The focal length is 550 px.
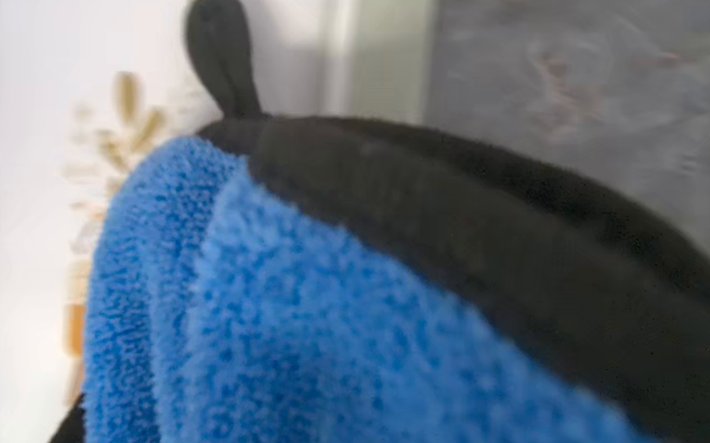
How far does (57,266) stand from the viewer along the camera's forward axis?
144 millimetres

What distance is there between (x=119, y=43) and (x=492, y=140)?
0.10 metres

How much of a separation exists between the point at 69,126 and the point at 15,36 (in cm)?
2.6

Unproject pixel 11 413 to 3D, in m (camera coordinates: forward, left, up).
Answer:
(0.144, 0.098, -0.051)

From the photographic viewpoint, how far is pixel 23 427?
0.14 metres

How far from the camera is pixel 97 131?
14.5 centimetres

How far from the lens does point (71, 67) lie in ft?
0.48

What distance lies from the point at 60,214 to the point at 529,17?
0.426 ft

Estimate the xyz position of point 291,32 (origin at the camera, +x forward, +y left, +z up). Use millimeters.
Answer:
(143, 16, 42)

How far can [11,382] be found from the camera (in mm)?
144

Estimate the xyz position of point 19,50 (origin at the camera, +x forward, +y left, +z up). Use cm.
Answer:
(14.6, 8.9, 4.1)

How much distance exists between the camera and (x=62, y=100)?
14.5cm

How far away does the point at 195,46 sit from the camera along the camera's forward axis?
140 millimetres

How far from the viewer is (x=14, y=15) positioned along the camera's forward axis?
146 millimetres

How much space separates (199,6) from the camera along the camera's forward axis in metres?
0.14
